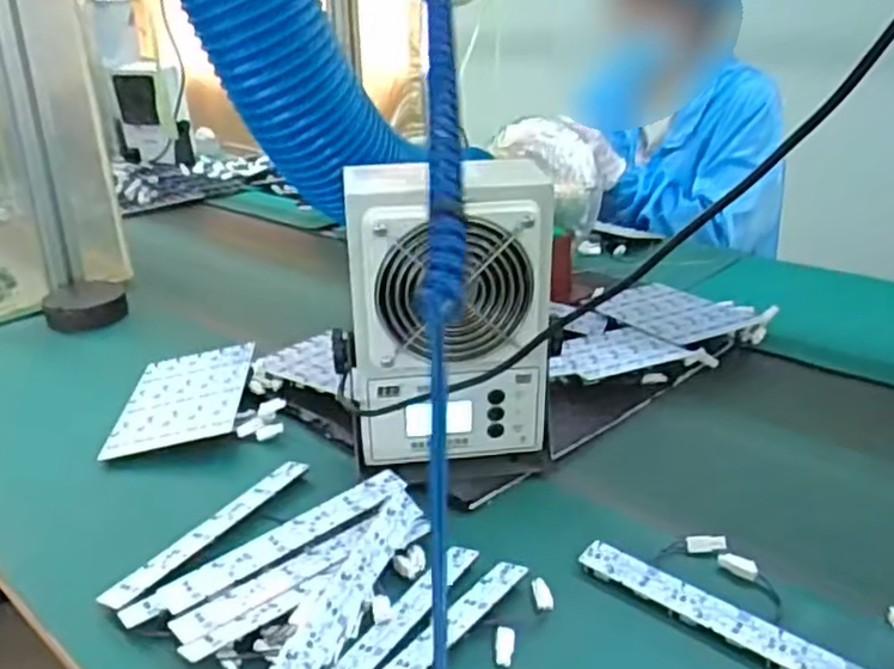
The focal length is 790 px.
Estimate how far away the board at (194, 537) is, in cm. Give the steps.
Edges: (103, 606), (303, 464)
Actual size ≈ 18.6 cm
Apparent size = √((303 - 103)² + (606 - 464)²) = 245 px
Depth = focal length · actual size / apparent size = 790 · 18.6 / 245 = 60.0 cm
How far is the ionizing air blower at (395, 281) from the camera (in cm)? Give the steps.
Edges: (466, 161), (466, 457)
Actual size ≈ 23.3 cm
Apparent size = 457 - 161 = 296 px
Depth = focal length · actual size / apparent size = 790 · 23.3 / 296 = 62.2 cm
